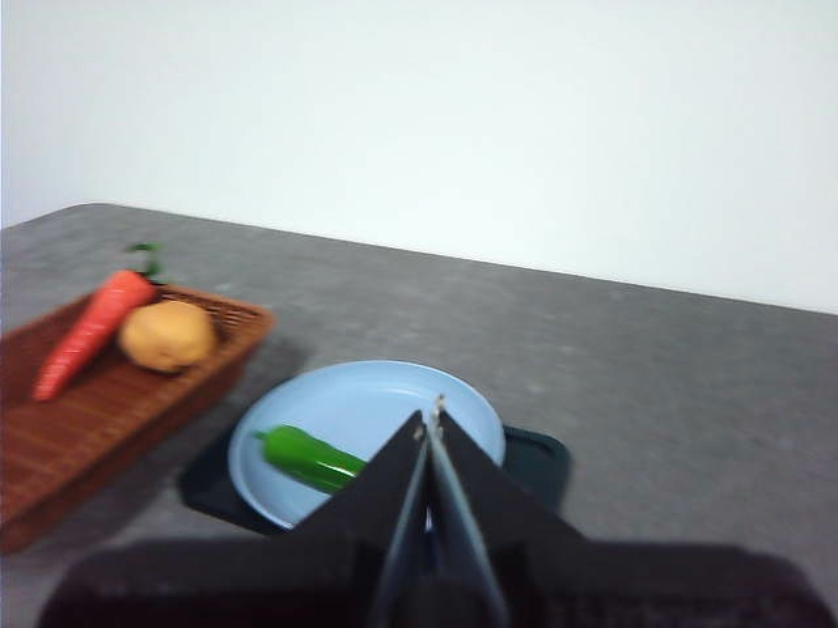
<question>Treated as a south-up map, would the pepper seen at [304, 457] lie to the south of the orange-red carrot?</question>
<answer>no</answer>
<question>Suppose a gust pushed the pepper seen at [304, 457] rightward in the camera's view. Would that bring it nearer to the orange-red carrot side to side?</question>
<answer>no</answer>
